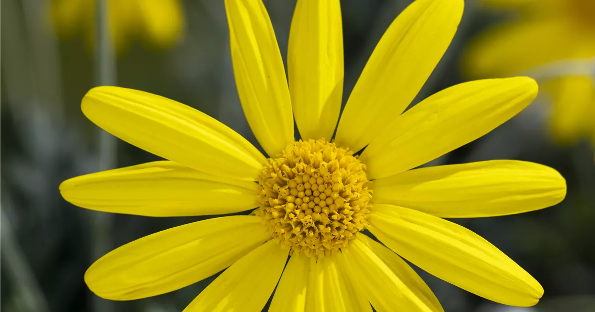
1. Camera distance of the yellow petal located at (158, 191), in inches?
3.1 in
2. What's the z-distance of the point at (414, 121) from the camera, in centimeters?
8.1 cm
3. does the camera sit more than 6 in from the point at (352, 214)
No
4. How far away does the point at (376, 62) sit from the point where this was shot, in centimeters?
8.0 cm
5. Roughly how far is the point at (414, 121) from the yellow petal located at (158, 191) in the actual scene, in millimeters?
27 mm
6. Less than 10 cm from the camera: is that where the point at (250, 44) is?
Yes
